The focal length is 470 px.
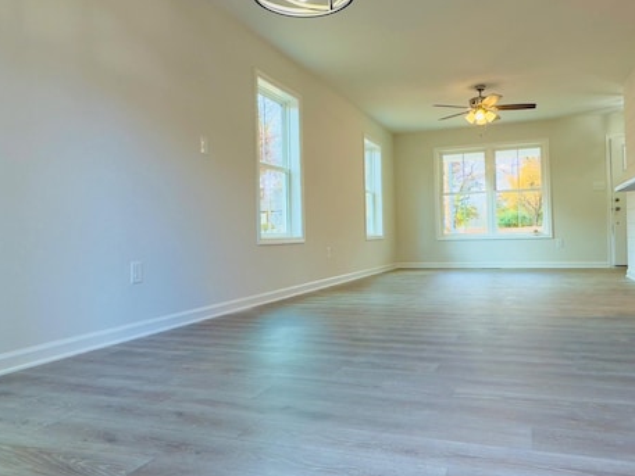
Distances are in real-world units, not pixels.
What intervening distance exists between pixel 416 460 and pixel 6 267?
209 cm

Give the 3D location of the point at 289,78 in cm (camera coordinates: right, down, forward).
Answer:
(-28, -167, 496)

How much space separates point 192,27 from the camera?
357 cm

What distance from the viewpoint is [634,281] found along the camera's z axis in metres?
5.31

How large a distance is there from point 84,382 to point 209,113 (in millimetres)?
2304

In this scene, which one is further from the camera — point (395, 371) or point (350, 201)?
point (350, 201)

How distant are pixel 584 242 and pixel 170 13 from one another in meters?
6.90

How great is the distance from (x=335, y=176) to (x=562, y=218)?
4.12m

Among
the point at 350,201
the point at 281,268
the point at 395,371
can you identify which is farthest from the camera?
the point at 350,201

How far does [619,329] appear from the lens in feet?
8.98

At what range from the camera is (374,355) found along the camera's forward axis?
7.64 feet

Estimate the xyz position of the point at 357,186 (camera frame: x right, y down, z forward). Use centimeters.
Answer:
(59, -74, 673)

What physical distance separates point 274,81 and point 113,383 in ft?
11.1

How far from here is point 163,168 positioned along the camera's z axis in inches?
129

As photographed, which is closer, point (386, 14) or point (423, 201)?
point (386, 14)

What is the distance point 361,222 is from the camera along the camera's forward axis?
6898 millimetres

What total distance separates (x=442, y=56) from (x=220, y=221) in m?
2.87

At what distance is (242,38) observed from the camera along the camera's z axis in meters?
4.17

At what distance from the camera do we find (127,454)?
135cm

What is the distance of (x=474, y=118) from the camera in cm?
553

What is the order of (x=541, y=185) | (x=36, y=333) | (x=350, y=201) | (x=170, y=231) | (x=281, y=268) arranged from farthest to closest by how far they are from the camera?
(x=541, y=185) → (x=350, y=201) → (x=281, y=268) → (x=170, y=231) → (x=36, y=333)

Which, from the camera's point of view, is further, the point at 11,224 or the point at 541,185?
the point at 541,185

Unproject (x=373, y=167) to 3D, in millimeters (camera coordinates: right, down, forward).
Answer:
(943, -1189, 7870)
